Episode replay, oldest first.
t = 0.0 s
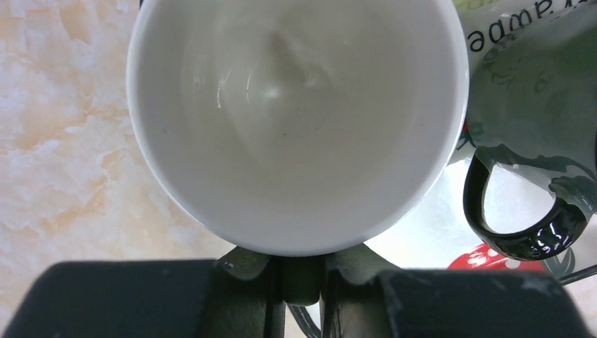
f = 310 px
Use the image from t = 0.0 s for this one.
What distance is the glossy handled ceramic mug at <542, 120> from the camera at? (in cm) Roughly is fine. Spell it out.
eleven centimetres
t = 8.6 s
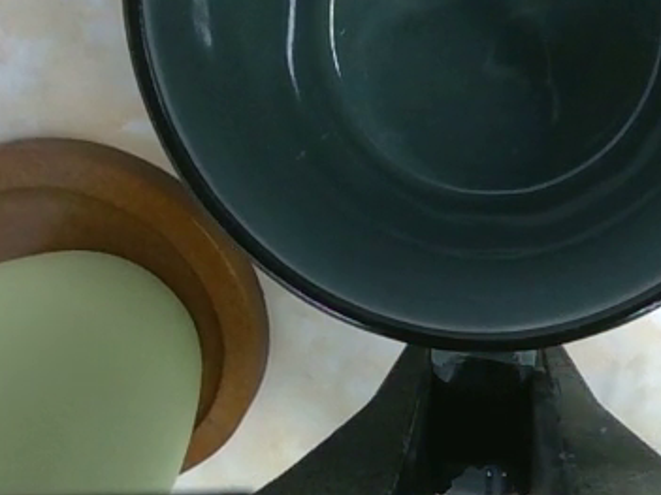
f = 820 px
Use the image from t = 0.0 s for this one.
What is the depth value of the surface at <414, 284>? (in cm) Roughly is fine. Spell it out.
four centimetres
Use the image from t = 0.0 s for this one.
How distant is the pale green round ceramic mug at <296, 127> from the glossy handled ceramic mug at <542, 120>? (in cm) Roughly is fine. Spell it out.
nine centimetres
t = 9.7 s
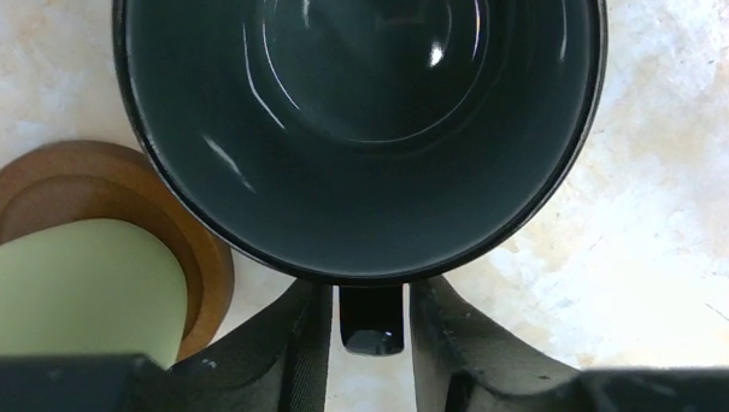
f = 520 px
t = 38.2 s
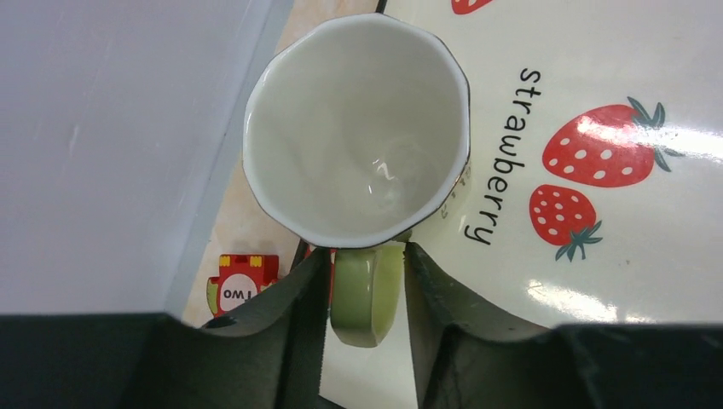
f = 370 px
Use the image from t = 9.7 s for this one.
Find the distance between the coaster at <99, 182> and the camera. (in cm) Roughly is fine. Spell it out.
twenty centimetres
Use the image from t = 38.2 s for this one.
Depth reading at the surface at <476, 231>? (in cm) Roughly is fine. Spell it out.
twenty-two centimetres
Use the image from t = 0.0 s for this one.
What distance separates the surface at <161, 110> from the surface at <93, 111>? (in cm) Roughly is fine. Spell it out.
thirteen centimetres
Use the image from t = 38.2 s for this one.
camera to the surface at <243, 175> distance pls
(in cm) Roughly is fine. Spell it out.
twenty-seven centimetres
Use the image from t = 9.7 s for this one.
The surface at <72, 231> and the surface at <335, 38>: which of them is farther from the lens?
the surface at <72, 231>
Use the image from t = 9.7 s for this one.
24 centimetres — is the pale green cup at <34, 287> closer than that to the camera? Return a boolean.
true
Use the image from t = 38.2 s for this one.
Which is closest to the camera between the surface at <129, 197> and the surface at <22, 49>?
the surface at <22, 49>
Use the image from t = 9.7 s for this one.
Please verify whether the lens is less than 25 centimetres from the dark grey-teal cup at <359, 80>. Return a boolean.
true
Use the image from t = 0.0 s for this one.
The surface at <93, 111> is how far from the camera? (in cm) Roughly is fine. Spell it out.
eighteen centimetres
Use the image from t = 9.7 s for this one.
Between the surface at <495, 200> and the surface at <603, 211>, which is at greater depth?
the surface at <603, 211>
